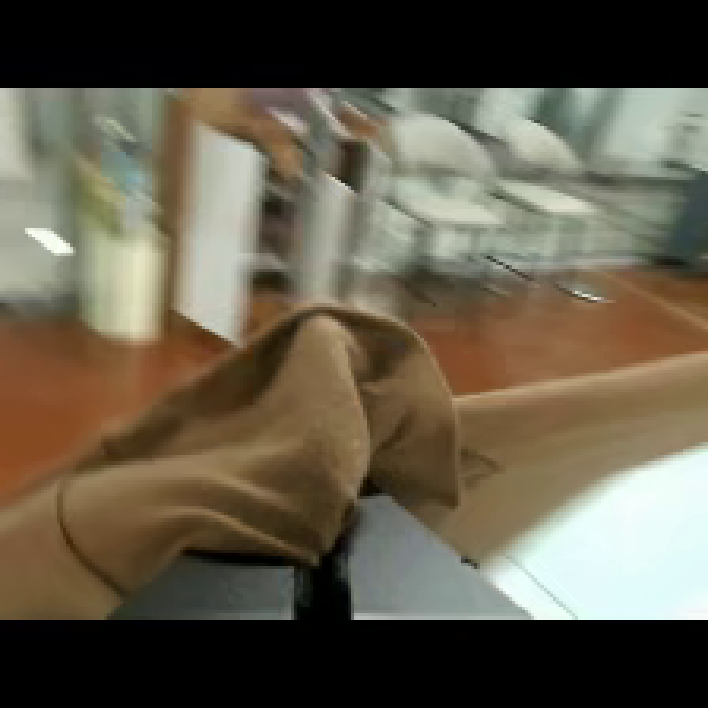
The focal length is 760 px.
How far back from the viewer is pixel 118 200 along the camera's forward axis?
299.2 cm
